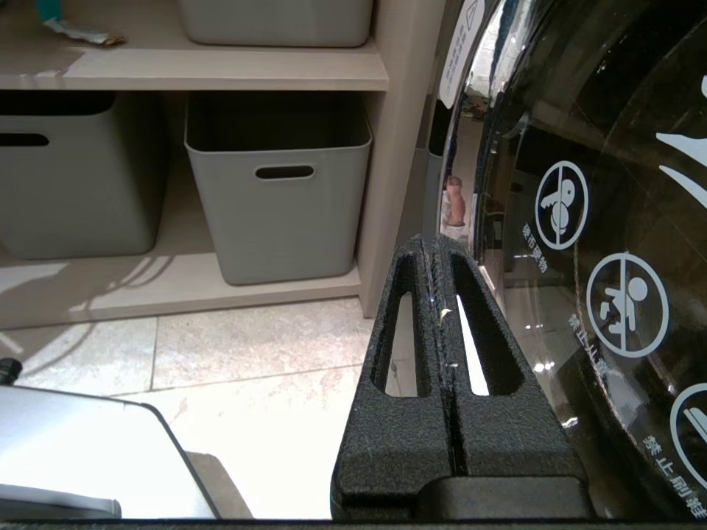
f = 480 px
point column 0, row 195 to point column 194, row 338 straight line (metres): 0.370
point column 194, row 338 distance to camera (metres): 0.860
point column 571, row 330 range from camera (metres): 0.286
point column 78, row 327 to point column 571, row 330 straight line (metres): 0.843
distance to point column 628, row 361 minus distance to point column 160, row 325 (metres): -0.630
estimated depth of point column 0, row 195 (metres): 0.773
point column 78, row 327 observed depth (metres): 0.857
